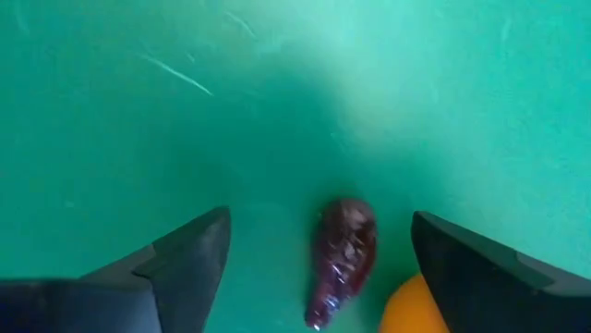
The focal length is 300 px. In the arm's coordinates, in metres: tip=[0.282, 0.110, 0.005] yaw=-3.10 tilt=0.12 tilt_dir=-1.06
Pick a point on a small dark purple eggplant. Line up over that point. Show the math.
Small dark purple eggplant: pixel (342, 254)
Going straight down, the gripper lands at: (326, 219)
Offset right in the picture ≈ 0.006 m
Offset up in the picture ≈ -0.010 m
Picture right, in the arm's axes = (cos(yaw), sin(yaw)) = (cos(-3.10), sin(-3.10)) = (-0.999, -0.042)
Picture up, in the arm's axes = (-sin(yaw), cos(yaw)) = (0.042, -0.999)
Move = offset right · picture right + offset up · picture up = 0.006 · (-0.999, -0.042) + (-0.010) · (0.042, -0.999) = (-0.006, 0.010) m
Goal = tip + move = (0.282, 0.110) + (-0.006, 0.010) = (0.276, 0.120) m
Distance to move = √((-0.006)² + 0.010²) = 0.012 m
Lined up before moving (within 0.02 m)? 0.012 < 0.02, so yes
